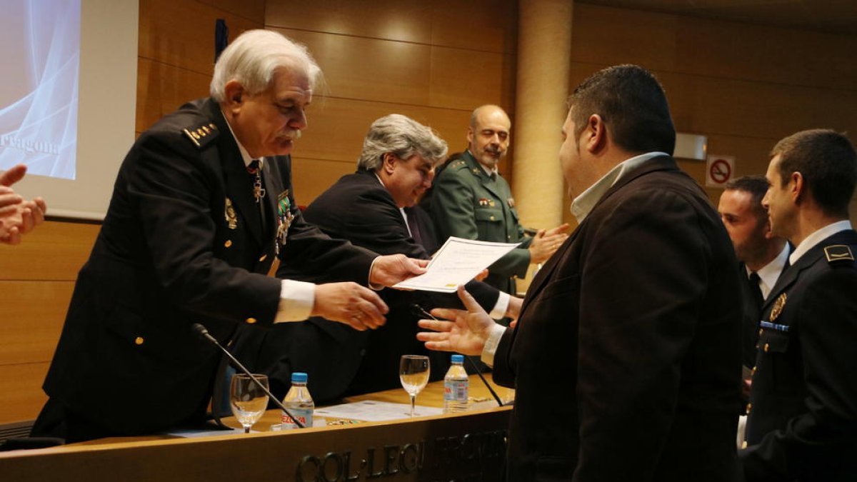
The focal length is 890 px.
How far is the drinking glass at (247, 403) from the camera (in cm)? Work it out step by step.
Opposite edges: (245, 374), (245, 433)
Physical size ≈ 13.2 cm
Apparent size = 433 − 374 = 59 px
Depth = focal length × physical size / apparent size = 890 × 13.2 / 59 = 199.1 cm
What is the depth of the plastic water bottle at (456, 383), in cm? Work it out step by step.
Opposite edges: (457, 354), (455, 411)
Physical size ≈ 16.7 cm
Apparent size = √((457 − 455)² + (411 − 354)²) = 57 px
Depth = focal length × physical size / apparent size = 890 × 16.7 / 57 = 260.8 cm
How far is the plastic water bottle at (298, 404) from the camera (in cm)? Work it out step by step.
Opposite edges: (297, 372), (297, 428)
Physical size ≈ 14.0 cm
Apparent size = 428 − 372 = 56 px
Depth = focal length × physical size / apparent size = 890 × 14.0 / 56 = 222.5 cm
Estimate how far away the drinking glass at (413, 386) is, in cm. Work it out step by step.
Opposite edges: (413, 355), (413, 416)
Physical size ≈ 17.5 cm
Apparent size = 416 − 355 = 61 px
Depth = focal length × physical size / apparent size = 890 × 17.5 / 61 = 255.3 cm
